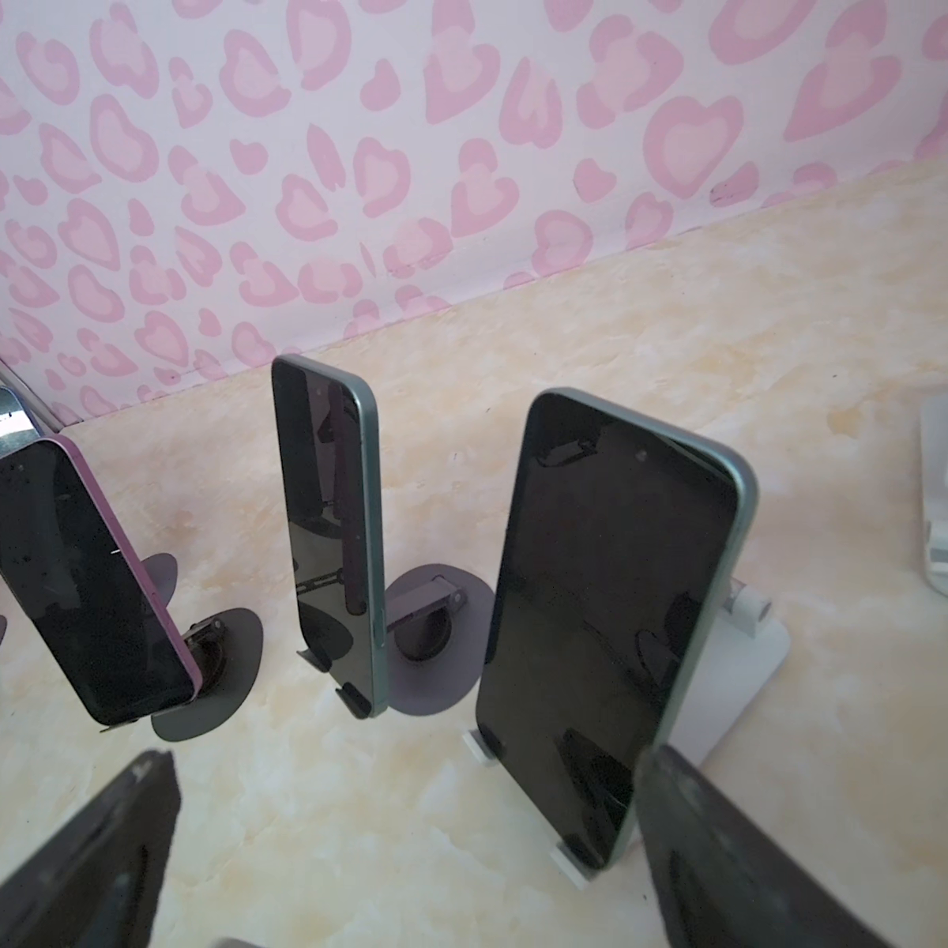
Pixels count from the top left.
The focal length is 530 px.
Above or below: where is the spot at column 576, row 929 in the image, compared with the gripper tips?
The spot at column 576, row 929 appears below the gripper tips in the image.

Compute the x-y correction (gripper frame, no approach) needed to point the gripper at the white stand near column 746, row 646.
The in-plane displacement from the gripper axis to the white stand near column 746, row 646 amounts to 14.6 cm right and 7.1 cm down.

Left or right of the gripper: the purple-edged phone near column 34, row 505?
Should be left.

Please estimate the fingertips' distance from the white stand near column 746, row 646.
It measures 19.3 cm.

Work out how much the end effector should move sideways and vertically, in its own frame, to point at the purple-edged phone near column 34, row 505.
The gripper should go 17.9 cm left and 4.2 cm down.

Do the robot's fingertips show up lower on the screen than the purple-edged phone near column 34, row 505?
Yes.

